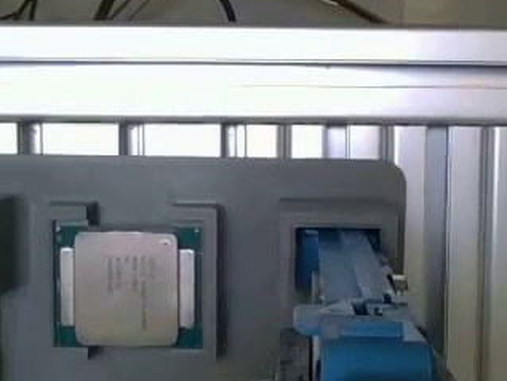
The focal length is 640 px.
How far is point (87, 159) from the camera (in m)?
0.241
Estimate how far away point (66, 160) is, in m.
0.240
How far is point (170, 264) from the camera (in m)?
0.231
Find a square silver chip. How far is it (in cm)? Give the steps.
Position in the image: (125, 268)
Endpoints: (127, 231), (127, 346)
Size in pixels = 346 − 231 = 115 px
True size ≈ 4.2 cm
Distance = focal length × true size ÷ size in pixels = 640 × 4.2 ÷ 115 = 23.4 cm
